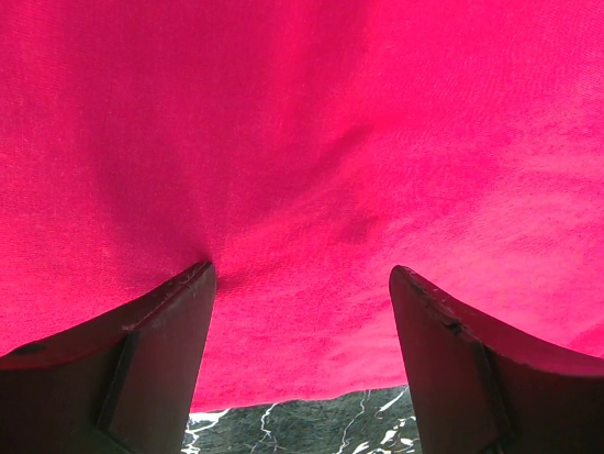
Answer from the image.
How far is the point at 414,173 located from the point at 165,2? Report lengths in centimetres. Roughly is fine. Spell it out. nine centimetres
What depth would a depth sensor at the camera report for the point at 268,433? Report lengths in centimetres. Roughly is fine. Spell it out. twenty-three centimetres
How far away does the point at 364,364 sit from the point where this was shot? Report lengths in centimetres. Roughly is fine. Spell it out. twenty-one centimetres
What's the camera's distance to the point at 68,316? Report lengths in centimetres. Roughly is fine. Spell it out. fourteen centimetres
What depth would a depth sensor at the camera report for the point at 414,173? Report lengths in centimetres. Roughly is fine. Spell it out. fifteen centimetres
